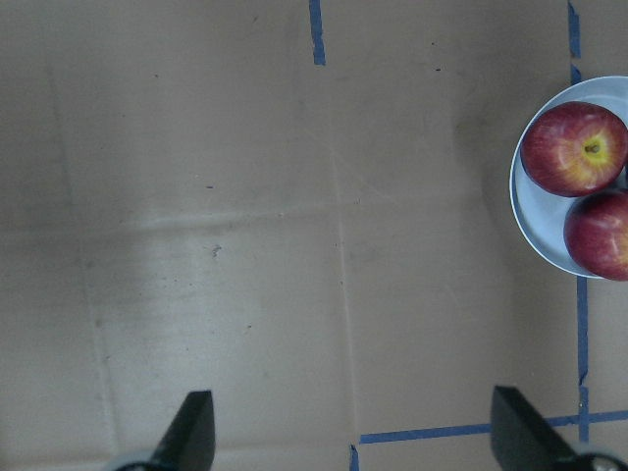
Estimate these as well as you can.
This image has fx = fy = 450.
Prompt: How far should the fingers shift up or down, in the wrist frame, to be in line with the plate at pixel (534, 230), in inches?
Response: up: 1.5in

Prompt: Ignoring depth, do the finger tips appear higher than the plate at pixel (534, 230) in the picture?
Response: no

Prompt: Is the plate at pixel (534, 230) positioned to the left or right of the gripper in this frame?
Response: right

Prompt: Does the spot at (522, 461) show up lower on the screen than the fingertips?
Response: yes

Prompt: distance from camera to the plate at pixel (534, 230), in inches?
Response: about 16.7in

